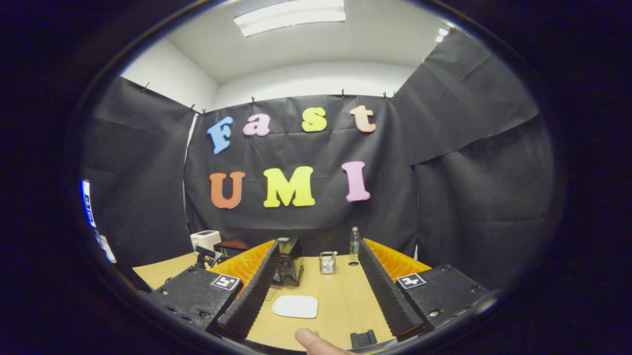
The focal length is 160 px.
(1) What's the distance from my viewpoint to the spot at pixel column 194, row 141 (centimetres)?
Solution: I'd say 108.6 centimetres.
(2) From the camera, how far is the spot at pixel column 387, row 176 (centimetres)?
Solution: The camera is 102.7 centimetres from the spot at pixel column 387, row 176.
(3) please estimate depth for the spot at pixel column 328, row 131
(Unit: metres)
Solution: Roughly 1.170 metres from the viewpoint.
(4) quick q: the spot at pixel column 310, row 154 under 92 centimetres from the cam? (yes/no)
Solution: no
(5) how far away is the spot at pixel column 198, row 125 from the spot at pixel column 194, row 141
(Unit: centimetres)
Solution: It's about 19.6 centimetres.
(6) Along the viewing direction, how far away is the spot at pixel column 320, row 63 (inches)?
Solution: It's about 59.5 inches away.
